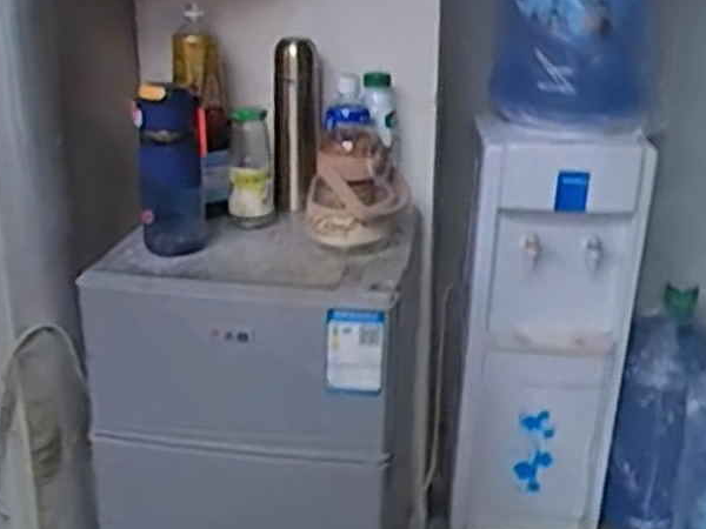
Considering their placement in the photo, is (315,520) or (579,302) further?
(579,302)

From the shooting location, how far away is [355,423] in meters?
1.080

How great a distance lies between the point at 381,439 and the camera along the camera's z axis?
108.9 cm

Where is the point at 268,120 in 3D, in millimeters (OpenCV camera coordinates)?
(-116, -198, 1283)

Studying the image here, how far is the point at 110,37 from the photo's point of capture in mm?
1155

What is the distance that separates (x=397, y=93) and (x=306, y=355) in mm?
444

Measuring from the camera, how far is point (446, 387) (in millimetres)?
1650

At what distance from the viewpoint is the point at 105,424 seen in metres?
1.136

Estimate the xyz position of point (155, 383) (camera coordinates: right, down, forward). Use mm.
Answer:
(-233, 141, 1107)

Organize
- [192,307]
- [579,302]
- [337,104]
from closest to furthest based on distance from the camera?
[192,307], [337,104], [579,302]

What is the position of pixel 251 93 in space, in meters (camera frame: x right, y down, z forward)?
(-0.145, -0.244, 1.330)

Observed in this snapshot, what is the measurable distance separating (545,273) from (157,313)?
0.704m

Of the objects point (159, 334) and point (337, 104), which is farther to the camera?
point (337, 104)

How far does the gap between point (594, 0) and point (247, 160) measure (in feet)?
1.894

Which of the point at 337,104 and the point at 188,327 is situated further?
the point at 337,104

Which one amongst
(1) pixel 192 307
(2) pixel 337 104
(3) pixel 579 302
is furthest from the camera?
(3) pixel 579 302

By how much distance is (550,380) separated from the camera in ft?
5.172

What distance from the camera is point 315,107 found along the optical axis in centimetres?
132.0

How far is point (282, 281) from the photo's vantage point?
3.554ft

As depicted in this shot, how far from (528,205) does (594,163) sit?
4.69 inches

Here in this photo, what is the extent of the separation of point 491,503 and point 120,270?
875 mm

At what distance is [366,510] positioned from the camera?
44.16 inches

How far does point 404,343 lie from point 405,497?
0.947 feet
